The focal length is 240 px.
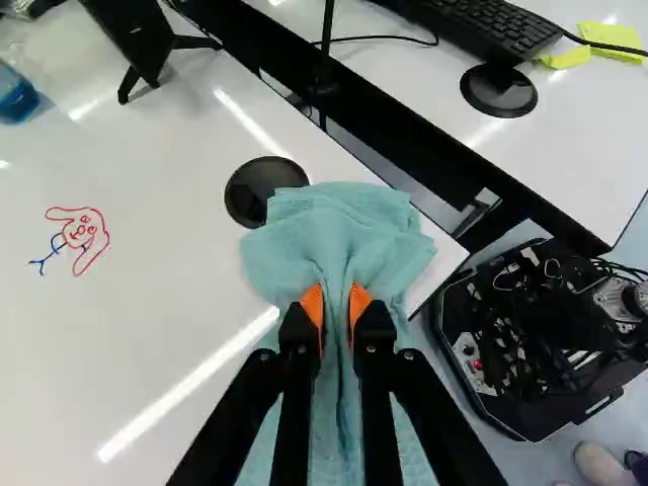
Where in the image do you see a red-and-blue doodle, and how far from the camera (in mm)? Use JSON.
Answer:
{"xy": [83, 232], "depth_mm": 245}

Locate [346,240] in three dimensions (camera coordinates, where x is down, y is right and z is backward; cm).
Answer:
(-1.0, 1.1, -20.1)

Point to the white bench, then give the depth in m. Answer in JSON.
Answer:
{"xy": [152, 333], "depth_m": 0.209}

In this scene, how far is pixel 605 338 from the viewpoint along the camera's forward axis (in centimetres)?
60.2

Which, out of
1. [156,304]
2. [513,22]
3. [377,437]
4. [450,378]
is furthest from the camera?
[450,378]

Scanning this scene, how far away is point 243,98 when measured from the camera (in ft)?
0.98

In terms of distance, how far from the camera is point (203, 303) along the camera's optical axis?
21.6 centimetres

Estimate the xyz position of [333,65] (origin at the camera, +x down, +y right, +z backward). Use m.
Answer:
(-0.243, 0.000, -0.311)

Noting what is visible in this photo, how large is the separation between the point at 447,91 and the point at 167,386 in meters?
0.41

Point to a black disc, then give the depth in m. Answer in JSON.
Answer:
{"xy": [248, 198], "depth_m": 0.249}

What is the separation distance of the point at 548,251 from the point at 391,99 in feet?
2.85

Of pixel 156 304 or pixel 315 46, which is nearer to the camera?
pixel 156 304

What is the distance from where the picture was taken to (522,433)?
0.71 metres

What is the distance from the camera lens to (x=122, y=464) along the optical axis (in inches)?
6.93

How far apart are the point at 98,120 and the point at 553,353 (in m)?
1.14

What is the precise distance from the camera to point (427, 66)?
299 mm

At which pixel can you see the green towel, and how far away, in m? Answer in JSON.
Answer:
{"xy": [350, 237], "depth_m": 0.205}

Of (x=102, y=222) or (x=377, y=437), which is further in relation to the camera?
(x=102, y=222)

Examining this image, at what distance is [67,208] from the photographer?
256 mm

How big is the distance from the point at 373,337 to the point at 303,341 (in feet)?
0.12

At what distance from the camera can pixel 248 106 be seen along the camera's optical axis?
0.29 m
